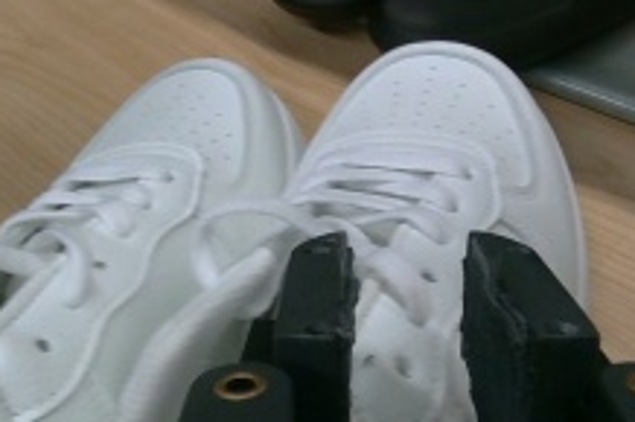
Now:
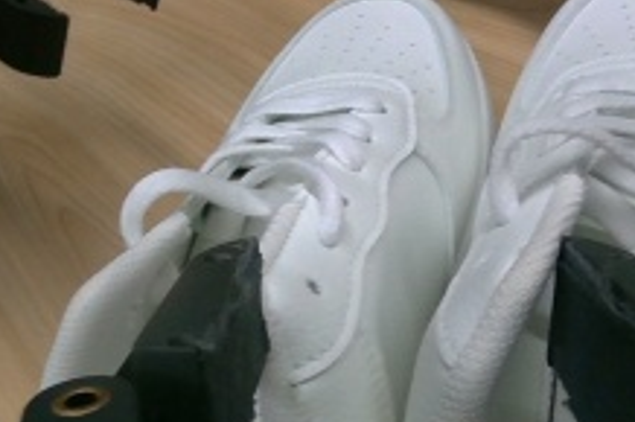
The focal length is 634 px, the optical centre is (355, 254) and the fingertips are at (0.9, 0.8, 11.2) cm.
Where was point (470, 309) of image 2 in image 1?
[139, 367]
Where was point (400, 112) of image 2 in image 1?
[187, 179]
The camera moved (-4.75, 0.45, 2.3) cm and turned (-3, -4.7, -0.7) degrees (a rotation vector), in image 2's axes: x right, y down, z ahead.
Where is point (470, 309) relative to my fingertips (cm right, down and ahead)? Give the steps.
In image 1: (139, 367)
Lens distortion: small
Without the rotation = (139, 367) rotated by (3, 4.7, 0.7) degrees = (196, 328)
Parallax in x = 196 - 470 = -274 px
Pixels from centre = 196 - 355 = -159 px
Depth = (focal length · move right - pixels from centre · move ahead) / parallax = (634 · (-4.75) - (-159) · 2.3) / (-274) = (-3011.5 - (-365.7)) / (-274) = -2645.8 / (-274) = 9.7 cm
Right of the camera = (x - centre x) · depth / focal length = (470 - 355) · 9.7 / 634 = 1.8 cm
Down from the camera = (y - centre y) · depth / focal length = (309 - 254) · 9.7 / 634 = 0.8 cm
From the fingertips = (right, down, depth) - fingertips = (1.8, 0.8, 9.7) - (0.9, 0.8, 11.2) = (0.9, 0.0, -1.5) cm
Between the fingers? yes
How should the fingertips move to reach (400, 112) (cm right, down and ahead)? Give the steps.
In image 1: (187, 179)
Lens distortion: small
Without the rotation = (187, 179) rotated by (3, 4.7, 0.7) degrees = (242, 145)
Parallax in x = 242 - 400 = -158 px
Pixels from centre = 242 - 355 = -113 px
Depth = (focal length · move right - pixels from centre · move ahead) / parallax = (634 · (-4.75) - (-113) · 2.3) / (-158) = (-3011.5 - (-259.9)) / (-158) = -2751.6 / (-158) = 17.4 cm
Right of the camera = (x - centre x) · depth / focal length = (400 - 355) · 17.4 / 634 = 1.2 cm
Down from the camera = (y - centre y) · depth / focal length = (112 - 254) · 17.4 / 634 = -3.9 cm
From the fingertips = (right, down, depth) - fingertips = (1.2, -3.9, 17.4) - (0.9, 0.8, 11.2) = (0.3, -4.7, 6.2) cm
Between the fingers? no
